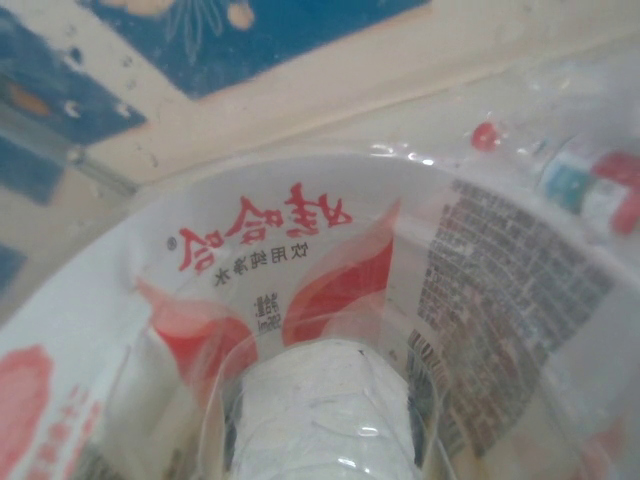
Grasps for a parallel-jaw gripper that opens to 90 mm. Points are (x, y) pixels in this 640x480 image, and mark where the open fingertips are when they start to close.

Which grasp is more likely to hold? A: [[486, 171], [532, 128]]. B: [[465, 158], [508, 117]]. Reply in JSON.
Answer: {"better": "B", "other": "misses"}

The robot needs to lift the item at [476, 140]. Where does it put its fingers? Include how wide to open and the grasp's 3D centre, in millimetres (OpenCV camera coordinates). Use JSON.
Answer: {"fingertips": [[480, 164], [493, 115]], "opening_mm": 73, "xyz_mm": [207, -123, 479]}

